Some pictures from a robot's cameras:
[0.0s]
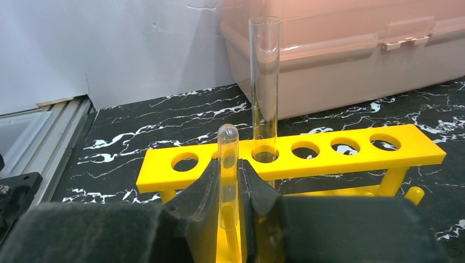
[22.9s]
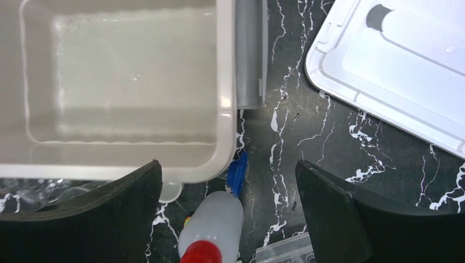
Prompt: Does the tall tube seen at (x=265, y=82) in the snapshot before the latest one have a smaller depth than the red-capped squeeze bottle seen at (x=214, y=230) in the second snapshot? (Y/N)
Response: Y

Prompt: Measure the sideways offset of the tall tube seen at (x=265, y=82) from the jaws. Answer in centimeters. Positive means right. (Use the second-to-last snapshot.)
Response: 2.9

